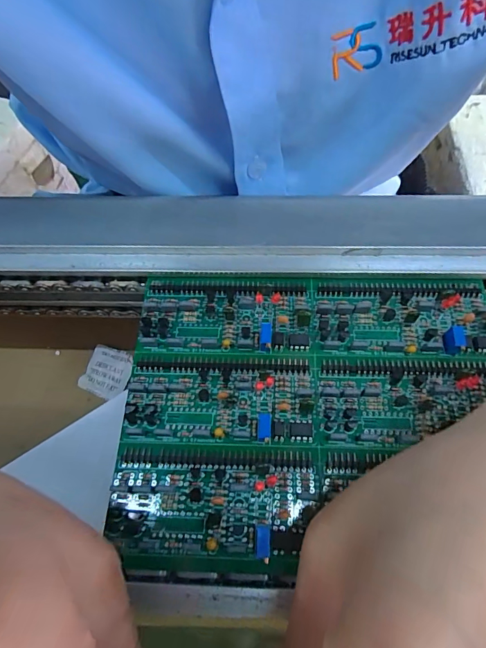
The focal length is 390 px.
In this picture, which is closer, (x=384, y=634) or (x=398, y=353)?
(x=384, y=634)

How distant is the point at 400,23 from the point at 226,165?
9.8cm

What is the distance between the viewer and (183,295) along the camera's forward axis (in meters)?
0.194

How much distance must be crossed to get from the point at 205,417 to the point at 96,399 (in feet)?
0.467

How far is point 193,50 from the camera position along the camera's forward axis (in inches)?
6.55

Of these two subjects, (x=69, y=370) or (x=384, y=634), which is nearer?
(x=384, y=634)

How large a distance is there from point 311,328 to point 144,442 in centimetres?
8.9

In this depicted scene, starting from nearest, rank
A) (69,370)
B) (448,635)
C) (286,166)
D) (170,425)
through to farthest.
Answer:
(448,635)
(170,425)
(286,166)
(69,370)

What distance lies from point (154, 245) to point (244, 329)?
0.203 feet

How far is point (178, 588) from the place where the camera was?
136mm

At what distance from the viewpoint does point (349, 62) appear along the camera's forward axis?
182mm

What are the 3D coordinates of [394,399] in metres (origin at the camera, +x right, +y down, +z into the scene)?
(0.065, 0.032, 0.166)

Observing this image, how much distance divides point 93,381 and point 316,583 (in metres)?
0.219

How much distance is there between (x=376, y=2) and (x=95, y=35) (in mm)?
120

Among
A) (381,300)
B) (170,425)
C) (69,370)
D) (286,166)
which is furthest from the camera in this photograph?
(69,370)

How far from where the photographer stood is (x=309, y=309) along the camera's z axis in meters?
0.187

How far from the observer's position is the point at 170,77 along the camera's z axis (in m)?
0.177

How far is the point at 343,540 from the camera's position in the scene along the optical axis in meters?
0.092

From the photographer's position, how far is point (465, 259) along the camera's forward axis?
188mm

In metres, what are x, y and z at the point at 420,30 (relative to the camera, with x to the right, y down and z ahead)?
(0.074, -0.123, 0.163)

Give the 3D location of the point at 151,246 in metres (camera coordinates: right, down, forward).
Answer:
(-0.045, -0.039, 0.195)

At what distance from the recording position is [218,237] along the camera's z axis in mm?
197

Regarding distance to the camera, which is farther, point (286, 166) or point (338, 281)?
point (286, 166)
